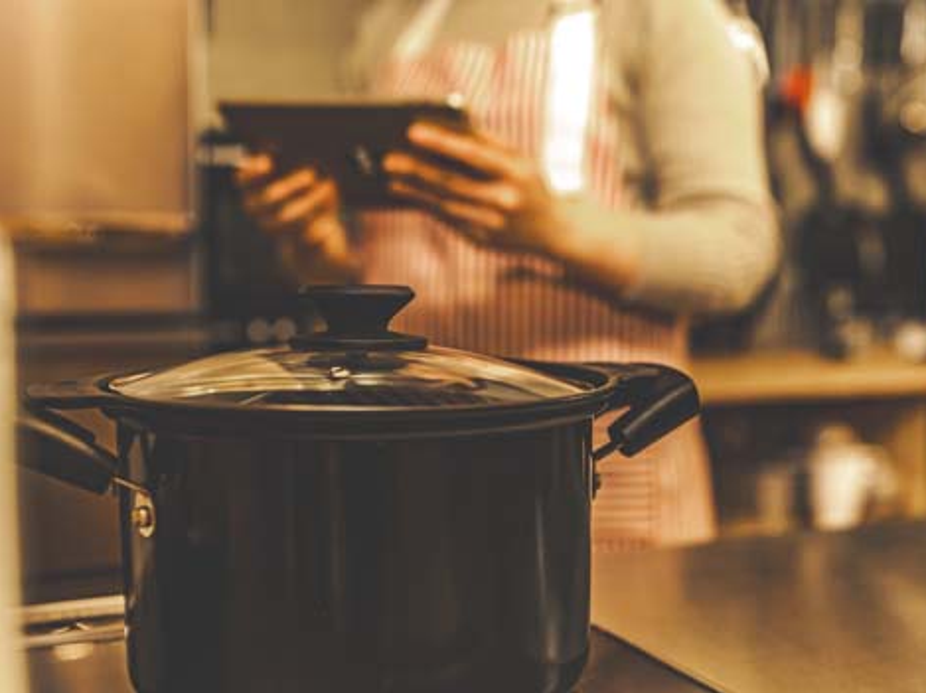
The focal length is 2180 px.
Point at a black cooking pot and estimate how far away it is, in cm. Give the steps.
Pixel: (352, 524)
Opposite edges: (26, 464), (695, 411)
Size in the image = sqrt((695 - 26)^2 + (464 - 411)^2) = 671 px
Real size: about 34.4 cm
Depth = focal length * real size / size in the image = 2180 * 34.4 / 671 = 111.8 cm
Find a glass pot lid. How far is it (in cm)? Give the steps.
Pixel: (350, 366)
Opposite edges: (109, 385), (591, 385)
Size in the image = 591 - 109 = 482 px
Real size: about 25.0 cm
Depth = focal length * real size / size in the image = 2180 * 25.0 / 482 = 113.1 cm
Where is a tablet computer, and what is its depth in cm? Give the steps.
Pixel: (340, 137)
Opposite edges: (228, 133), (468, 131)
Size in the image = sqrt((468 - 228)^2 + (133 - 131)^2) = 240 px
Real size: about 17.5 cm
Depth = focal length * real size / size in the image = 2180 * 17.5 / 240 = 159.0 cm
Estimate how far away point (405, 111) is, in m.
1.574
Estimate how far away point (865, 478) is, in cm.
296.5
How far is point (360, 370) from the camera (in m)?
1.126
